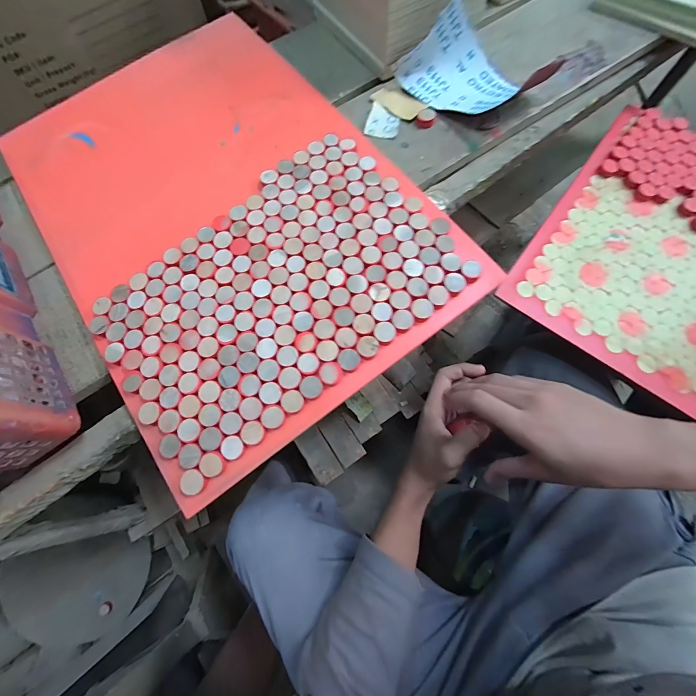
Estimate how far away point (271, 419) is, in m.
0.30
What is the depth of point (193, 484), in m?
0.29
